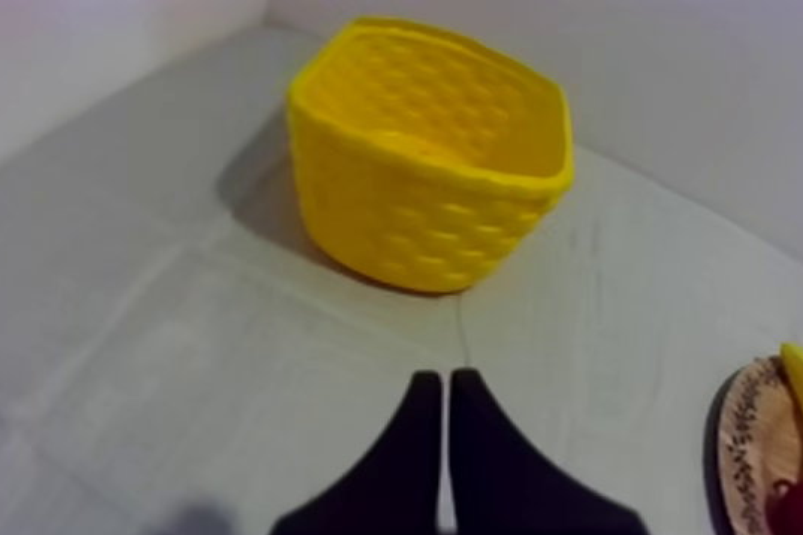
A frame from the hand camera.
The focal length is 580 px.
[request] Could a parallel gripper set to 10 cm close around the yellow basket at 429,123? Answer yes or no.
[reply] No
